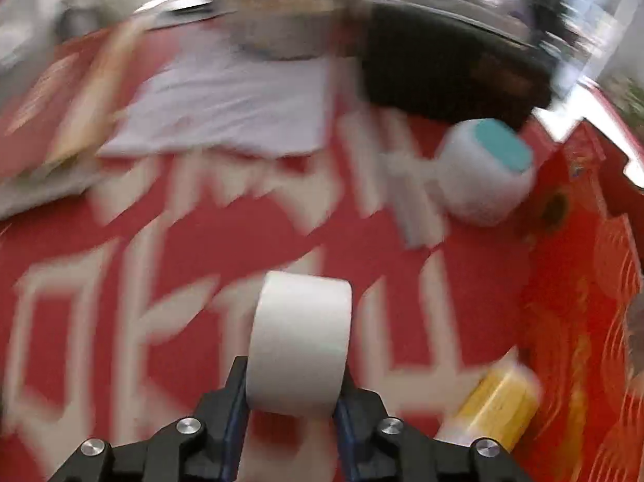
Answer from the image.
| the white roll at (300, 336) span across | 3 cm |
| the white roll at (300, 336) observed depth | 9 cm |
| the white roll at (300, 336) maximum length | 5 cm |
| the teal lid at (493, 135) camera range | 16 cm |
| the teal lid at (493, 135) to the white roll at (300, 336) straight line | 19 cm |
